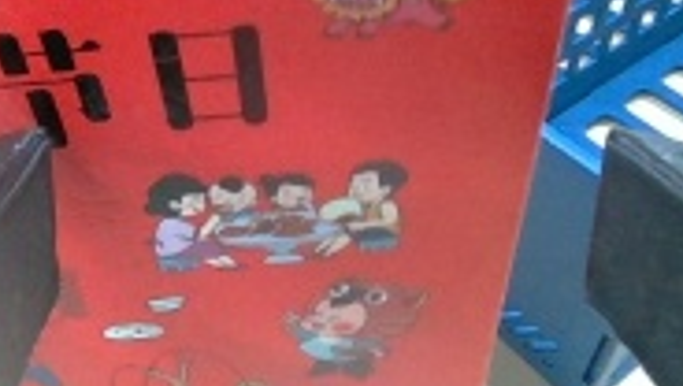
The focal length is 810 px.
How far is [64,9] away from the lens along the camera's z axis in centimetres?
9.3

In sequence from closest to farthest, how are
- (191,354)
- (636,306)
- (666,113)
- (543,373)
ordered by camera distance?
1. (636,306)
2. (191,354)
3. (543,373)
4. (666,113)

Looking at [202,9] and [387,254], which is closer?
[202,9]

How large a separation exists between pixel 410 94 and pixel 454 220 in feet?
0.07

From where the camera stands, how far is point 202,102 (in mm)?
105

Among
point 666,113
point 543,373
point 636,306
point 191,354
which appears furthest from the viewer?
point 666,113

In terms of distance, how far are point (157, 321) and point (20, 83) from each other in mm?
48

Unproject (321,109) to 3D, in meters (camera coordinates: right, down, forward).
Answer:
(-0.003, -0.011, 0.103)

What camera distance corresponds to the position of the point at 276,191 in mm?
106

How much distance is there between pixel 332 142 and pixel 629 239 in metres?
0.03

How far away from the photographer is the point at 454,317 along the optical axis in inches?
5.13

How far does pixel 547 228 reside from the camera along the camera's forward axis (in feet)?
0.72

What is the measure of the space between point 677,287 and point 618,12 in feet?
0.82

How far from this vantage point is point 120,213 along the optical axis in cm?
10.3

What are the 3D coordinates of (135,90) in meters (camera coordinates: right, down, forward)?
(-0.027, -0.013, 0.102)

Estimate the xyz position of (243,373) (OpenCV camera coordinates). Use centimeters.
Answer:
(-1.8, 3.2, 14.8)

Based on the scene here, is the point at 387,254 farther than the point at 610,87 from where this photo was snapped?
No

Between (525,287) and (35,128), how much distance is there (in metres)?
0.18

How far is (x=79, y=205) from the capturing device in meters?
0.10

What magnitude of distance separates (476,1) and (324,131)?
0.97 inches

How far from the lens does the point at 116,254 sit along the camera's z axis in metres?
0.11

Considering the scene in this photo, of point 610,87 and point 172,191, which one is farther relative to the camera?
point 610,87

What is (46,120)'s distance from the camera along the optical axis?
0.09 m
